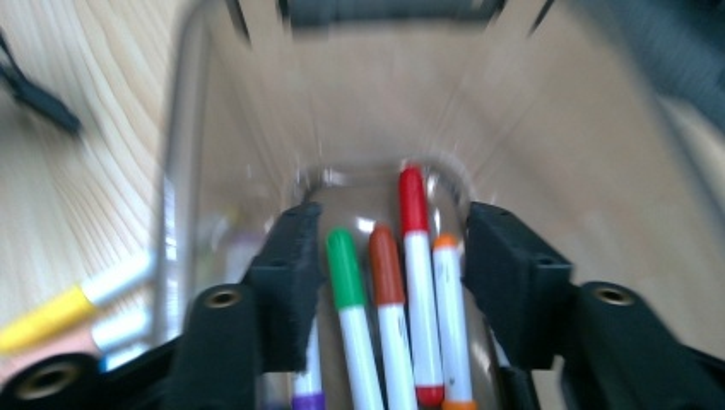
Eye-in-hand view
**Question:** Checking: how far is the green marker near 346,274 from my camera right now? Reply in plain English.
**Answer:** From the lens, the green marker near 346,274 is about 20.3 centimeters away.

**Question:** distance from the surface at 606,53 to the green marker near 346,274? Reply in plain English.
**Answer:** A straight line from the surface at 606,53 to the green marker near 346,274 would be 28.5 centimeters long.

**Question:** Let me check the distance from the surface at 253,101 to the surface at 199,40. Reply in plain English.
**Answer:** In the real scene, the surface at 253,101 and the surface at 199,40 are separated by 4.7 centimeters, point to point.

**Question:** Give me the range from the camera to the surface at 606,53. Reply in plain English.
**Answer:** The z-distance from the camera to the surface at 606,53 is 30.5 centimeters.

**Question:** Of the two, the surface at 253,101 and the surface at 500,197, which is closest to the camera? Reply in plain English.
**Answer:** Looking at the surface at 253,101 and the surface at 500,197, what sits nearer the lens is the surface at 253,101.

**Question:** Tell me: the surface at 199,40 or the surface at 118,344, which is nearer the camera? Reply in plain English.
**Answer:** When the surface at 199,40 and the surface at 118,344 are compared by distance to the camera, the closer is the surface at 199,40.

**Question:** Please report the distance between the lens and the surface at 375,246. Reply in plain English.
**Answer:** The depth of the surface at 375,246 is 21.1 centimeters.

